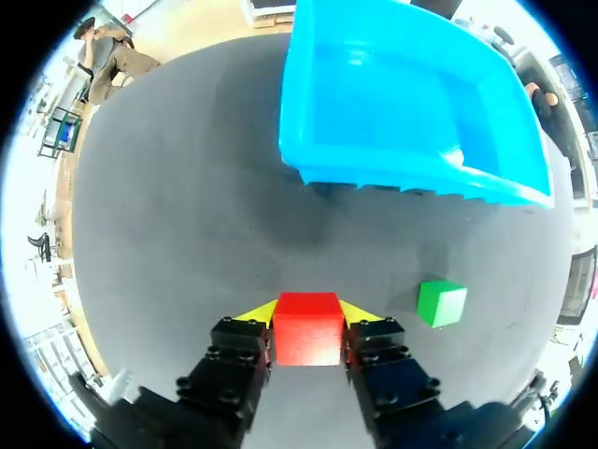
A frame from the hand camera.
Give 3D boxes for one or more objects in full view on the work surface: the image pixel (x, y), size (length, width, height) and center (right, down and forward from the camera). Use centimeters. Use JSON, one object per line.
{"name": "green cube", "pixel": [441, 303], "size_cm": [3.5, 3.2, 2.9], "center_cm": [10.9, 5.9, 11.6]}

